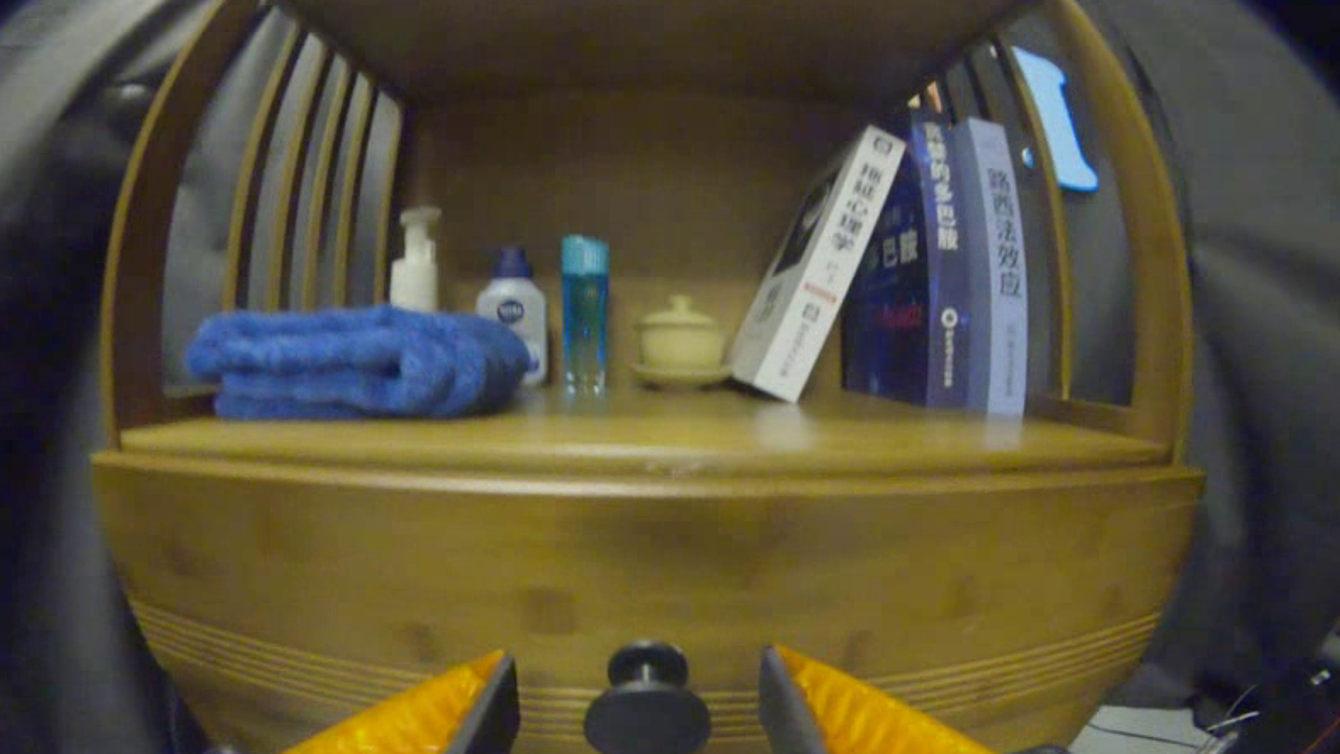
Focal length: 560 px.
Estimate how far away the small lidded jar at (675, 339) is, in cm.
44.1
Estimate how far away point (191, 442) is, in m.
0.19
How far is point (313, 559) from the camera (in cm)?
18.2
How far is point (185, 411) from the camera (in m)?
0.23
